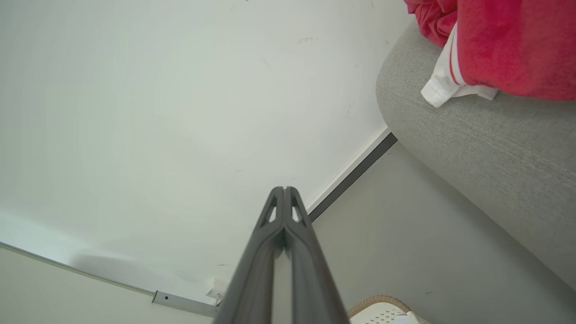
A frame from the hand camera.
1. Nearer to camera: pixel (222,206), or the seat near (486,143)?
seat near (486,143)
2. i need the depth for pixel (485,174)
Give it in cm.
21.0
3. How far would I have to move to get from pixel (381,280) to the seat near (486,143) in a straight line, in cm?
46.6
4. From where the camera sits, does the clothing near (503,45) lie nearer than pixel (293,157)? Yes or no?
yes
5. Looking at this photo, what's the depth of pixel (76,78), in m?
0.536
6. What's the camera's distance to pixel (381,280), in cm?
55.9
